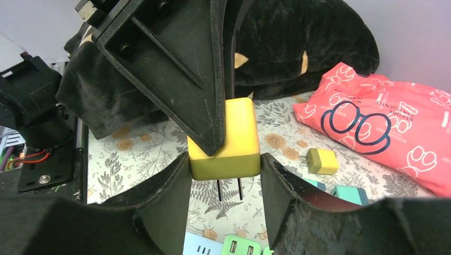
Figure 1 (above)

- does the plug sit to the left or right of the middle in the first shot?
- Right.
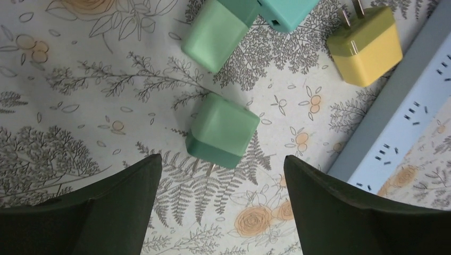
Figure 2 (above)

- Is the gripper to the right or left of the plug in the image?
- Left.
